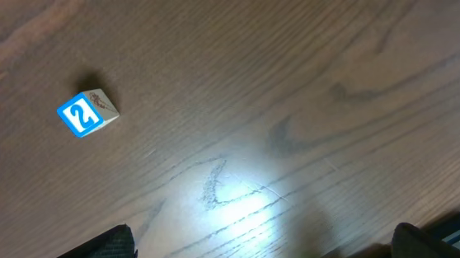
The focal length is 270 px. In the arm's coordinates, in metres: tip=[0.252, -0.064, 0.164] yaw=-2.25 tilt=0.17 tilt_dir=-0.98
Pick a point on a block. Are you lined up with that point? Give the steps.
Block: at (88, 112)
Spot straight below the gripper: (251, 134)
Gap right in the picture ≈ -0.137 m
Gap up in the picture ≈ 0.027 m
Picture right, in the arm's axes = (cos(yaw), sin(yaw)) = (cos(-2.25), sin(-2.25)) = (-0.628, -0.778)
Picture up, in the arm's axes = (-sin(yaw), cos(yaw)) = (0.778, -0.628)
Move = gap right × picture right + gap up × picture up = -0.137 × (-0.628, -0.778) + 0.027 × (0.778, -0.628) = (0.107, 0.090) m
Target = tip + move = (0.252, -0.064) + (0.107, 0.090) = (0.359, 0.026) m
Length of the move = √(0.107² + 0.090²) = 0.140 m
Lined up (within 0.02 m)? 0.140 ≥ 0.02, so no
